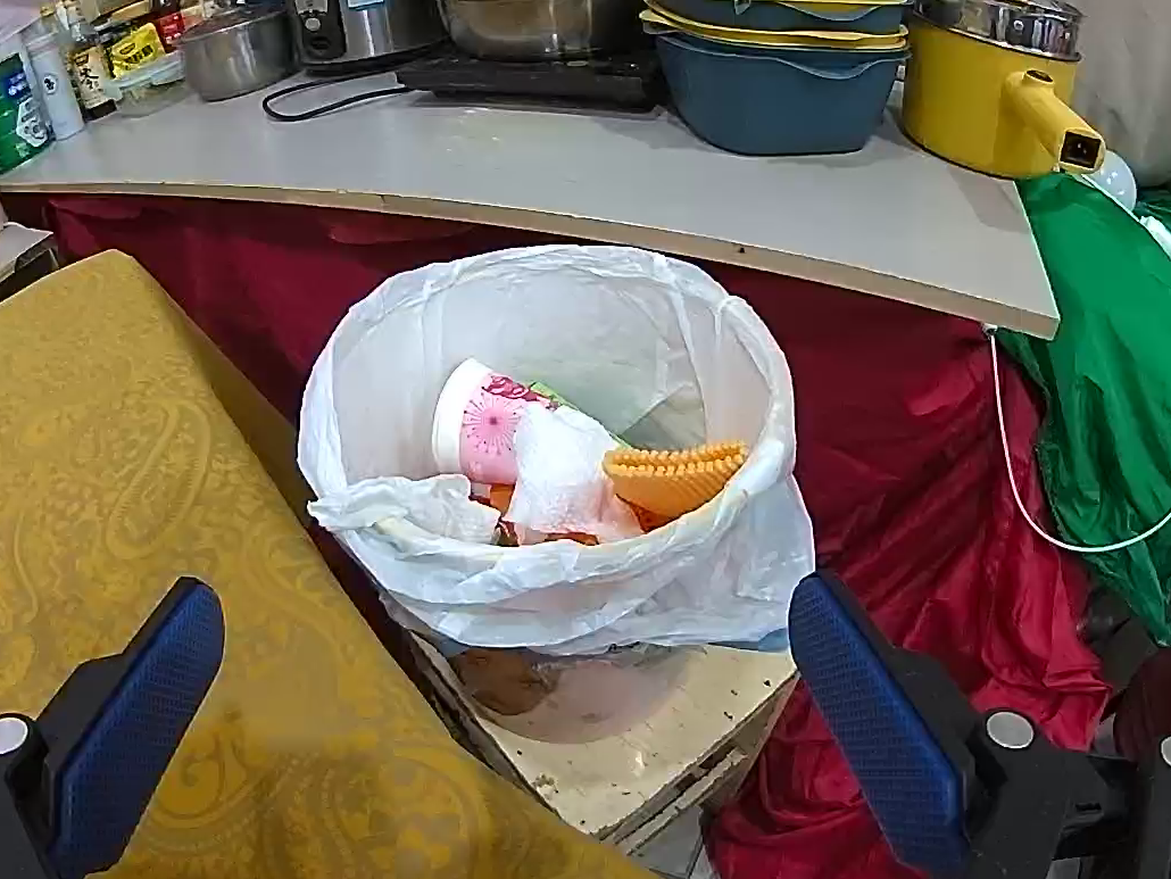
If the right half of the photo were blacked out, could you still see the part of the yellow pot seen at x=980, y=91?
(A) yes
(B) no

B

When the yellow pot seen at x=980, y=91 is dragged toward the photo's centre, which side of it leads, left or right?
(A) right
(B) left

B

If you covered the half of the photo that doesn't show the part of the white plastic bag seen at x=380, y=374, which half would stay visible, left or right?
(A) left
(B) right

A

